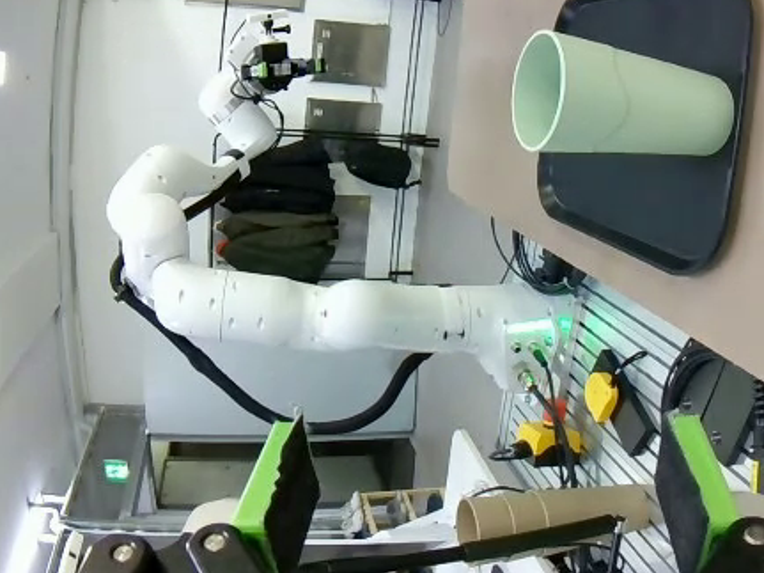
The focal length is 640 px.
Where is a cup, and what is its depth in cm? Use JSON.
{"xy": [585, 98], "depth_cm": 41.5}
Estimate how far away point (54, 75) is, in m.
3.57
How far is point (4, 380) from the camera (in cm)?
295.3
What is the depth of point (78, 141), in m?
3.93
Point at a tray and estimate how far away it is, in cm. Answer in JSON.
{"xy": [656, 206], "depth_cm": 57.3}
